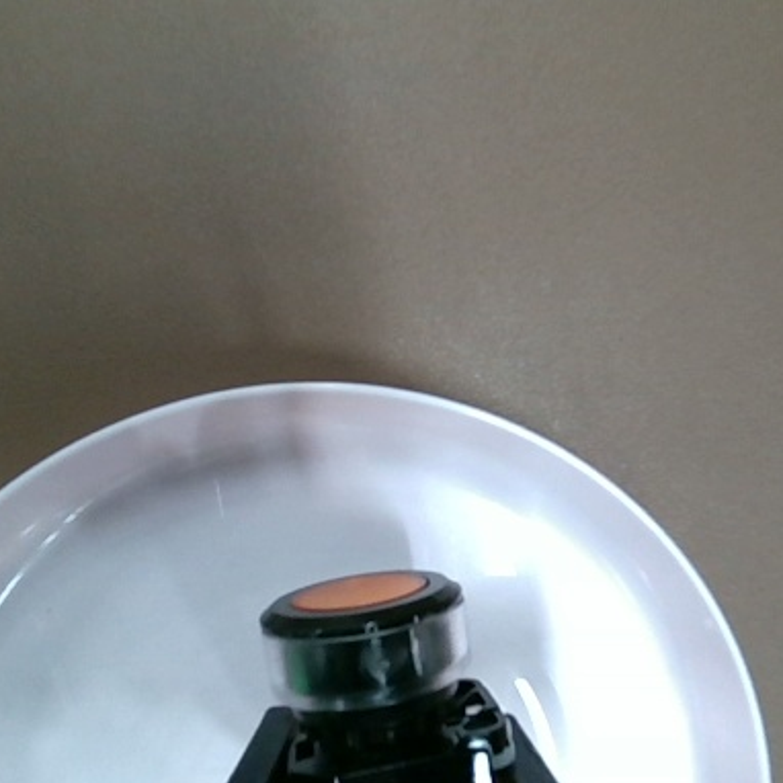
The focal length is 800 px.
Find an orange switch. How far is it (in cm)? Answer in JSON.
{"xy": [363, 640], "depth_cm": 12.7}
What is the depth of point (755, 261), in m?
0.176
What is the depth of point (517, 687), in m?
0.169
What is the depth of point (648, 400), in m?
0.176
